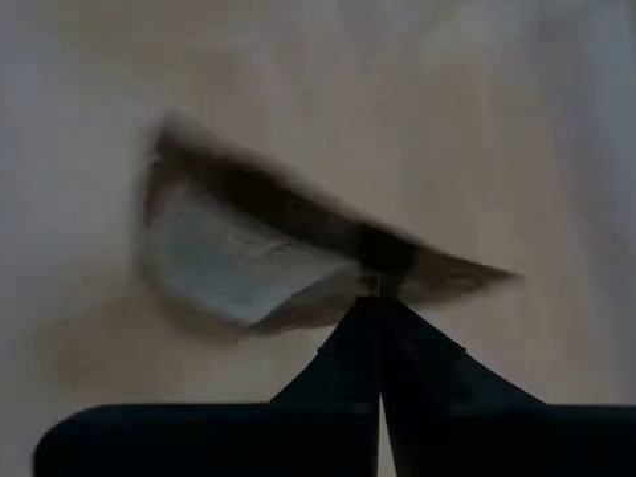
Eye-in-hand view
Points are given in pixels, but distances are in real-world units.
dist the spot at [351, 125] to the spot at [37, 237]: 6 inches
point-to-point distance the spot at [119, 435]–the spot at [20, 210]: 6 inches
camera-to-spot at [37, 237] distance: 6 inches
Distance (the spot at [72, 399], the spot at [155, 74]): 5 inches
